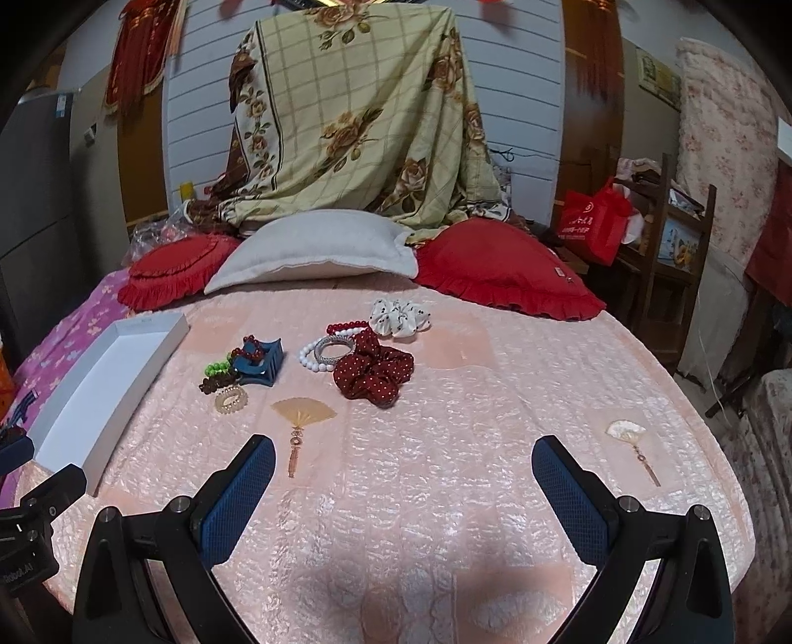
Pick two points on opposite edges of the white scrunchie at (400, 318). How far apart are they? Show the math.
Real size: about 8.7 cm
Edge pixels: (369, 317), (429, 319)
Apparent size = sqrt((429 - 369)^2 + (319 - 317)^2) = 60 px
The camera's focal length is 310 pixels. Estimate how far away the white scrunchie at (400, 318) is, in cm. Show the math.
Depth = focal length * real size / apparent size = 310 * 8.7 / 60 = 45.0 cm
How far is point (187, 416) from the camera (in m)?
0.295
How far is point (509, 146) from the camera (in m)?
0.989
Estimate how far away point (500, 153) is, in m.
1.001
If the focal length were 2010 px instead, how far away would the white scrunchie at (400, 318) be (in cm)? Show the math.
Depth = focal length * real size / apparent size = 2010 * 8.7 / 60 = 291.4 cm
